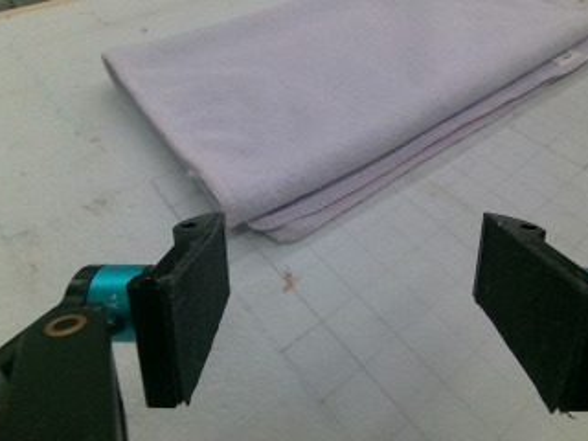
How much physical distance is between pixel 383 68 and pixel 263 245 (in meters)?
0.16

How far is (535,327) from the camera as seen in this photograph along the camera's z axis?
0.08 metres

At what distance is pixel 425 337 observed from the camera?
157 mm

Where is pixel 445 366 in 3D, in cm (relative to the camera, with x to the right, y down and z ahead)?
(5.8, 5.6, 14.9)

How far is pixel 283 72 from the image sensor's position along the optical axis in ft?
0.87

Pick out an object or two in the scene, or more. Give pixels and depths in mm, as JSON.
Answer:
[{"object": "white mat", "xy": [33, 184], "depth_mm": 216}]

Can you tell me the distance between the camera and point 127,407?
0.467ft

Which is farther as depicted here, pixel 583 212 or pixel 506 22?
pixel 506 22

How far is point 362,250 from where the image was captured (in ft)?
0.61

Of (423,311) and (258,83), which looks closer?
(423,311)

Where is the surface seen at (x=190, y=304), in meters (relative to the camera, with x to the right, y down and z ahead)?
(-0.020, 0.016, 0.079)

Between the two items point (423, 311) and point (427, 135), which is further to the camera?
point (427, 135)

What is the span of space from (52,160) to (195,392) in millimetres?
160

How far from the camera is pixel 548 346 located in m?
0.07

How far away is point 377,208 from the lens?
0.20m

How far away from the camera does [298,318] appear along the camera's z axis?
163 millimetres

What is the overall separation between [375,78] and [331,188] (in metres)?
0.10

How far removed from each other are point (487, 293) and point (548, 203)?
13.8 centimetres
